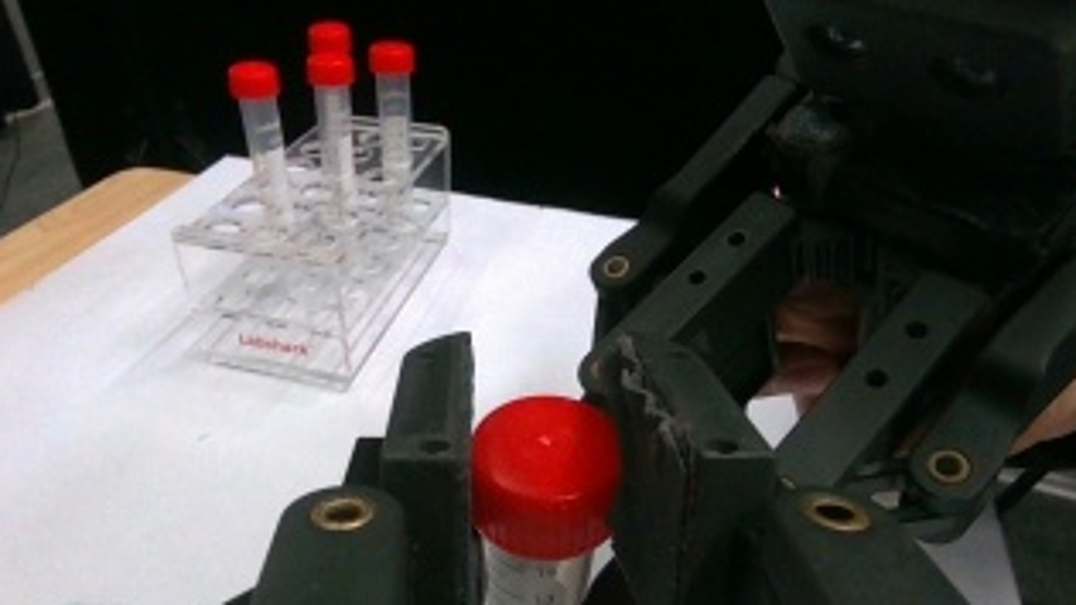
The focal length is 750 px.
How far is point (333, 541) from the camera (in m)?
0.067
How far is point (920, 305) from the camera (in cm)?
11.6
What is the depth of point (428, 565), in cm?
7.8
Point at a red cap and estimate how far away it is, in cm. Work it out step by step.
Location: (548, 449)
Edge pixels: (546, 398), (546, 558)
Apparent size = 558 − 398 = 160 px
True size ≈ 2.1 cm
Depth = focal length × true size ÷ apparent size = 750 × 2.1 ÷ 160 = 9.8 cm
